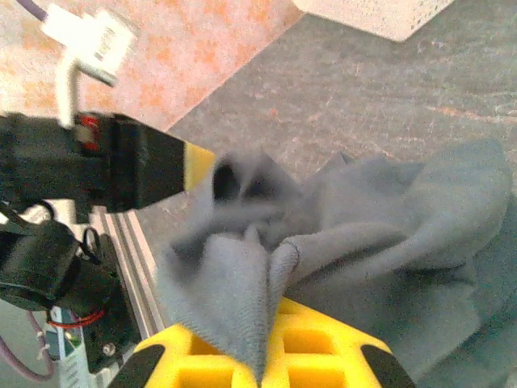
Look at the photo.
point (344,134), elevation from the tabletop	0.0 cm.
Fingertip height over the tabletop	21.7 cm.
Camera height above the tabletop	30.4 cm.
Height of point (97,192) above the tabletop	19.8 cm.
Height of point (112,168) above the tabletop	20.3 cm.
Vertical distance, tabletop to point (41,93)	15.8 cm.
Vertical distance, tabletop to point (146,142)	20.2 cm.
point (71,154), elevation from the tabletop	22.6 cm.
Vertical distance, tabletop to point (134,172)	19.2 cm.
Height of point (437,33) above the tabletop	0.0 cm.
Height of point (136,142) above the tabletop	20.5 cm.
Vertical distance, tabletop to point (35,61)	19.7 cm.
